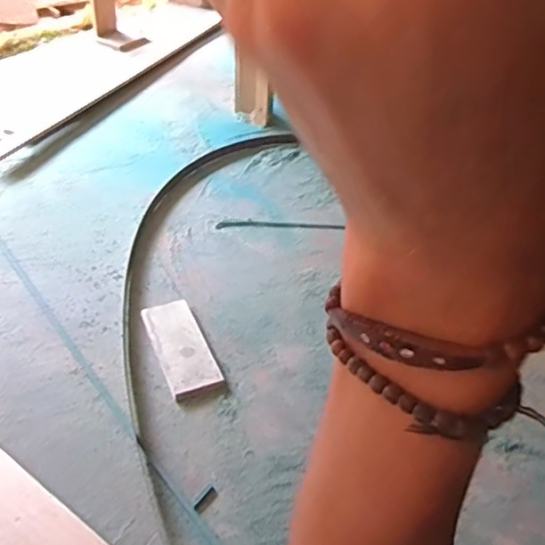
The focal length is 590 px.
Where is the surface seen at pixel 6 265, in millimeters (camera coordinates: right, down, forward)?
(-528, -14, 1179)

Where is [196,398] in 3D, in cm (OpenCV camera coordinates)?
(-12.0, 19.9, 94.4)

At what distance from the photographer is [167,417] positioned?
91.8cm

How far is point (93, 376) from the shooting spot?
0.970m

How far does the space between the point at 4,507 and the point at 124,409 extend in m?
0.210

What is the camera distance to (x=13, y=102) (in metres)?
1.848

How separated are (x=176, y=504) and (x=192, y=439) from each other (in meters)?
0.105

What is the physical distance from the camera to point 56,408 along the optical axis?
913mm

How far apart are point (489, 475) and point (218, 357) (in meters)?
0.457

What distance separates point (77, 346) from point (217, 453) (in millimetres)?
326

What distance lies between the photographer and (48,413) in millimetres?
904

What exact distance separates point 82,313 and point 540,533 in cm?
80.9

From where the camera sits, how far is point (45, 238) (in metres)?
1.269

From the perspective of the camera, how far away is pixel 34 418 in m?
0.894

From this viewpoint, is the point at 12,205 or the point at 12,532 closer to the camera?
the point at 12,532

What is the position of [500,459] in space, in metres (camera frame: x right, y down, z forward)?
(0.336, 0.275, 0.877)

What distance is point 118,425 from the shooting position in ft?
2.941

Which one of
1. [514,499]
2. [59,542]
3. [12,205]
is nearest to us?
[59,542]

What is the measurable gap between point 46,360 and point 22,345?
55mm

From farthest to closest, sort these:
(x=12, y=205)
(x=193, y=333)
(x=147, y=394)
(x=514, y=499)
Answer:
1. (x=12, y=205)
2. (x=193, y=333)
3. (x=147, y=394)
4. (x=514, y=499)

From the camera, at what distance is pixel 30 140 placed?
5.208 feet

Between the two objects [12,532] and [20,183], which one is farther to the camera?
[20,183]

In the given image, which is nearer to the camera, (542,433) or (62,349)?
(542,433)
